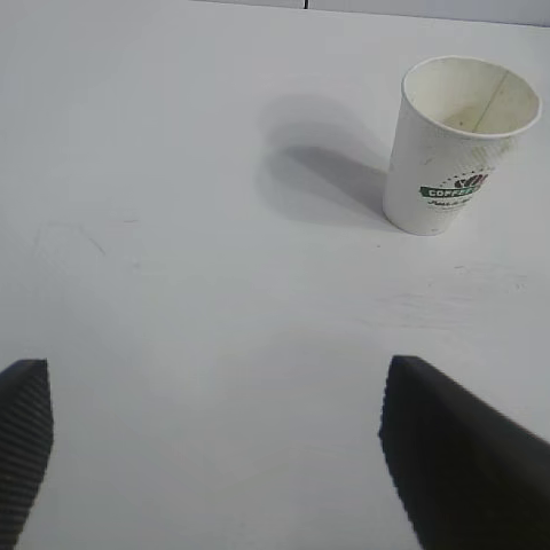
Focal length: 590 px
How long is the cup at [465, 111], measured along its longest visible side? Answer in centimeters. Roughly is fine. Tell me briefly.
About 13 cm, I think.
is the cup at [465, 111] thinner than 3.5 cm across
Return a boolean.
False
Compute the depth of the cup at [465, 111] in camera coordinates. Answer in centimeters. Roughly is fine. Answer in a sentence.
Its depth is about 43 cm.
